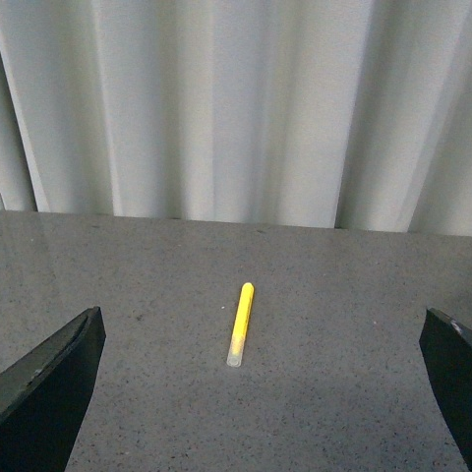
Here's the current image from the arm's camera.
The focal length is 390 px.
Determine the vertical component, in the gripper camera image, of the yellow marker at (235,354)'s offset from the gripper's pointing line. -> I'd say 25.1cm down.
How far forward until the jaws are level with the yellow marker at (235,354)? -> 23.1cm along the approach axis.
